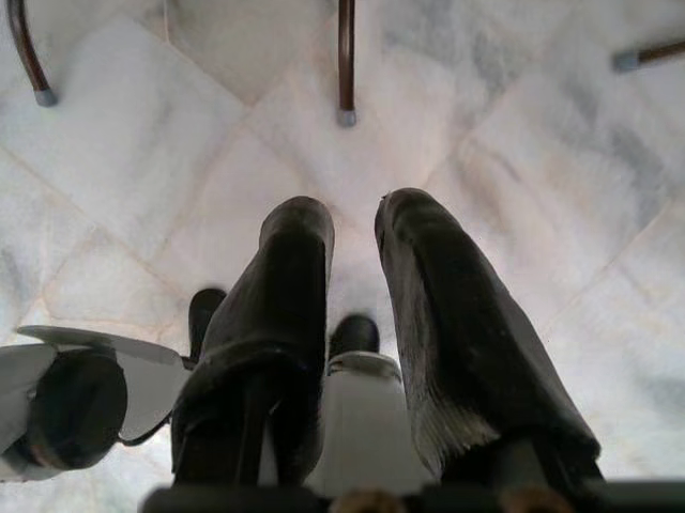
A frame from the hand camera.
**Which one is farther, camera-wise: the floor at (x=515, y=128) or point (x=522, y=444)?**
The floor at (x=515, y=128)

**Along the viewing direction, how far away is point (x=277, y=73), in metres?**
0.652 metres

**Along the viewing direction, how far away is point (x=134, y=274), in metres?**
0.670 metres

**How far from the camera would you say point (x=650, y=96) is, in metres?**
0.636 metres

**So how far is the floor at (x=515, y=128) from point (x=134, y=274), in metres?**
0.625 metres

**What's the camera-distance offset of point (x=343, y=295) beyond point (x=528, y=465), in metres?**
0.584 metres

